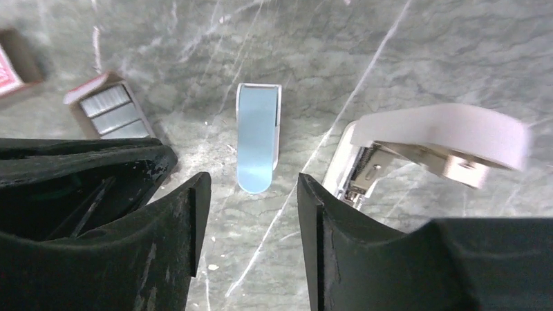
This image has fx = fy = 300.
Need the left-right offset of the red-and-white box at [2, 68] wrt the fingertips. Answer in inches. Should be 6.5 in left.
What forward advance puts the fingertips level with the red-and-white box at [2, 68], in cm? 7.8 cm.
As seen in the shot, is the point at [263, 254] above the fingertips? No.
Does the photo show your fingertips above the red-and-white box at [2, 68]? No.
